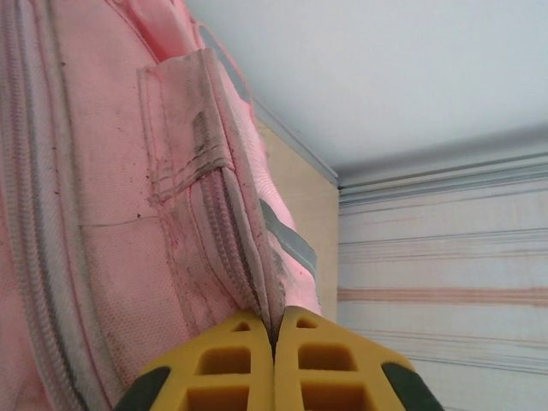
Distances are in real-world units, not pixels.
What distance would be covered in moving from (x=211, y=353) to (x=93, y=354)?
0.04 m

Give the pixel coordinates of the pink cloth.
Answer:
(111, 171)

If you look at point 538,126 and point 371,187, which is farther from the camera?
point 371,187

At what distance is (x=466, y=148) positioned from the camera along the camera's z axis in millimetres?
699

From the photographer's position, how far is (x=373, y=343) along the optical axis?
0.233 ft

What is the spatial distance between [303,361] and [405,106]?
0.62 metres

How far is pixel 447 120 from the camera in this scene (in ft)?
2.06

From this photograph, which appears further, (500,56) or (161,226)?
(500,56)

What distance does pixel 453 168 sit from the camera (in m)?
0.70

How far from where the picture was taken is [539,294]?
0.56 meters

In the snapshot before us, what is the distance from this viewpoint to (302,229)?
613mm

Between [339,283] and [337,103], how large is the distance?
15.70 inches

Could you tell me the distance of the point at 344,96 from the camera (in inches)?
23.63

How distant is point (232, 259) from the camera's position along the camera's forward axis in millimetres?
87

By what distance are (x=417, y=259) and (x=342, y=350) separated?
2.257ft

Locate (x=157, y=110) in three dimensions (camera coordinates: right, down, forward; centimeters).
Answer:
(-3.8, -3.1, 11.3)

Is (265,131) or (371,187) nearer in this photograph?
(265,131)

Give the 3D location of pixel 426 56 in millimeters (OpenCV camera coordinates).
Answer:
(234, -220, 495)
